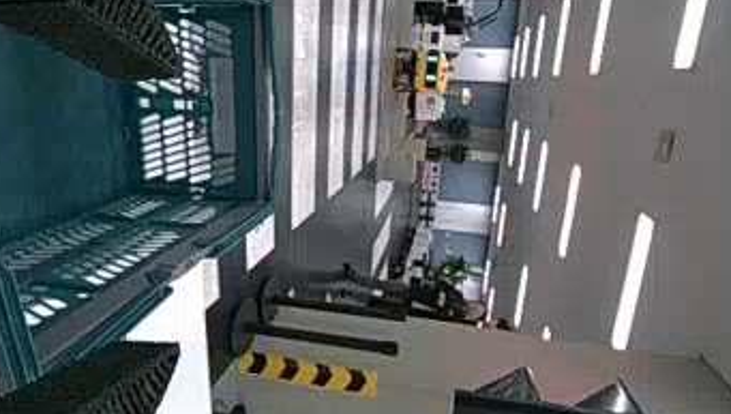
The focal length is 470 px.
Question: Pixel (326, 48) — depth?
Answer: around 3.68 metres

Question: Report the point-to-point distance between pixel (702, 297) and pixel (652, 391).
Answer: around 0.84 metres

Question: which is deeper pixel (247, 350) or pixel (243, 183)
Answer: pixel (247, 350)

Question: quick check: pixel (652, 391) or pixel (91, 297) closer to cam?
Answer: pixel (91, 297)

